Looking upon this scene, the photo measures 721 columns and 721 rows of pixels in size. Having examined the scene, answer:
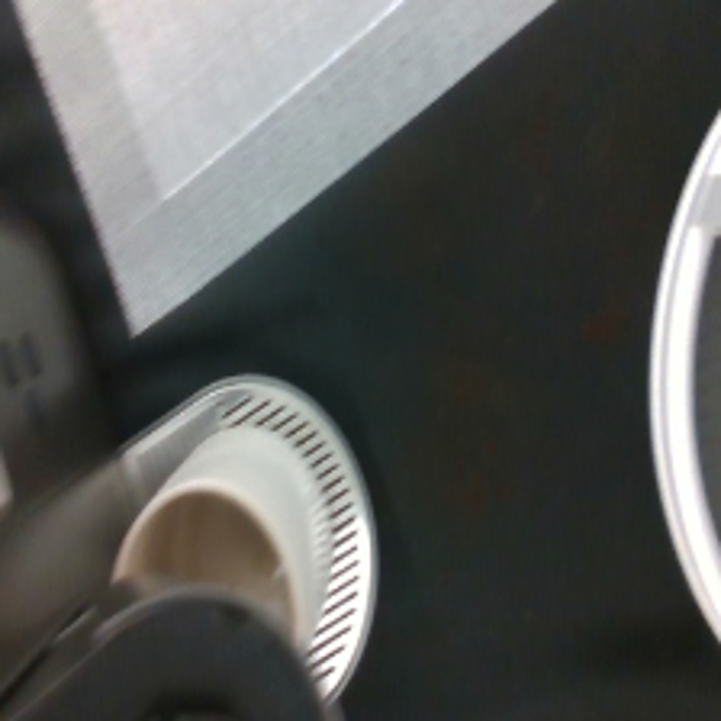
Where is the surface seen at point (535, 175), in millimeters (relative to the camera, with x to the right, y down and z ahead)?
(96, -73, 464)

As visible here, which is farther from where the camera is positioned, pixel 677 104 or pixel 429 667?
pixel 429 667

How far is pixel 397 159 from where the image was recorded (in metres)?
0.470

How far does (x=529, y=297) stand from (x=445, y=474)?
87mm

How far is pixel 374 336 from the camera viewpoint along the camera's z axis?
1.570ft

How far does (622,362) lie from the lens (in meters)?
0.467

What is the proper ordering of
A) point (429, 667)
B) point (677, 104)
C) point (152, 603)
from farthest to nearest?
point (429, 667) → point (677, 104) → point (152, 603)

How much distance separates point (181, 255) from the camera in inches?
19.11

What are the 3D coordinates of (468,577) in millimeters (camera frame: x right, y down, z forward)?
(59, 88, 485)

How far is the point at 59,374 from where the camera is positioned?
44.2 centimetres

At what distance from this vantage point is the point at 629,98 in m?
0.456

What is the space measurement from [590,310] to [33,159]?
1.121 feet

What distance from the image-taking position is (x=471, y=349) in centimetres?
47.4

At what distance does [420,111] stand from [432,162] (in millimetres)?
21

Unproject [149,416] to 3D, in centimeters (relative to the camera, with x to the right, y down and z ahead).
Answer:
(-13.7, 2.3, 48.9)

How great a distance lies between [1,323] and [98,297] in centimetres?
9.2

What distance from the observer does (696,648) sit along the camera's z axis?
0.476 m

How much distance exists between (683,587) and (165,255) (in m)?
0.339

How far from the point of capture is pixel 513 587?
0.483 metres

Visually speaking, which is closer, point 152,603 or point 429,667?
point 152,603

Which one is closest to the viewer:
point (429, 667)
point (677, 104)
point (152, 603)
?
point (152, 603)

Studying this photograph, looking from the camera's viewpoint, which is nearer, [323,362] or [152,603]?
[152,603]

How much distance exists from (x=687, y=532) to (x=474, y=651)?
133mm
